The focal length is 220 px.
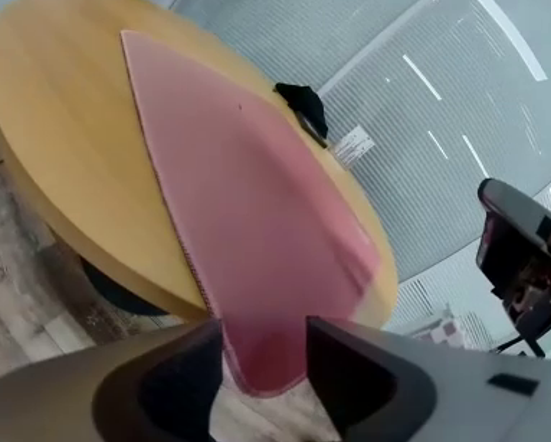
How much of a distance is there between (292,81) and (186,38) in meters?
0.665

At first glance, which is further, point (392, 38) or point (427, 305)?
point (427, 305)

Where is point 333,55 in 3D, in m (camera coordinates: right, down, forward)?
(0.263, -0.733, 0.812)

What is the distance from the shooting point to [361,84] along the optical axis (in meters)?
0.830

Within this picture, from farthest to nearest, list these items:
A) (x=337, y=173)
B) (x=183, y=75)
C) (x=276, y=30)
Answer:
(x=276, y=30), (x=337, y=173), (x=183, y=75)

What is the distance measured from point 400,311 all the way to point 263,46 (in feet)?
5.245

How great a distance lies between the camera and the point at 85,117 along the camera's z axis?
9.8 cm

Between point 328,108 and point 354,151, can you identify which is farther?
point 328,108

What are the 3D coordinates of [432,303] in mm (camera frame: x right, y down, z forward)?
(896, 467, 1056)

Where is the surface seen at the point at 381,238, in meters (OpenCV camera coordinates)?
(0.277, 0.045, 0.535)

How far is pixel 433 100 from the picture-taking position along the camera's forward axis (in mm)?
760

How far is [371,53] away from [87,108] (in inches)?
42.26

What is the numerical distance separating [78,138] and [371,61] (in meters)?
1.083

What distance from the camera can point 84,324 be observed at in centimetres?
49.3

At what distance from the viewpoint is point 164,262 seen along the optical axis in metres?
0.097

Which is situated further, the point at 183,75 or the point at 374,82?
the point at 374,82

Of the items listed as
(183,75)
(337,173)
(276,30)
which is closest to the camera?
(183,75)

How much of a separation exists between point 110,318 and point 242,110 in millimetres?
732

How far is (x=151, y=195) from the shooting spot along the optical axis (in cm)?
11.2

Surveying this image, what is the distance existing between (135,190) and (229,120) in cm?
17.8

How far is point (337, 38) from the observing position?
0.775 meters

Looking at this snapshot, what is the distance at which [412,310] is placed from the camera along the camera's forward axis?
1.110m

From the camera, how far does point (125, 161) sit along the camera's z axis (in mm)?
109
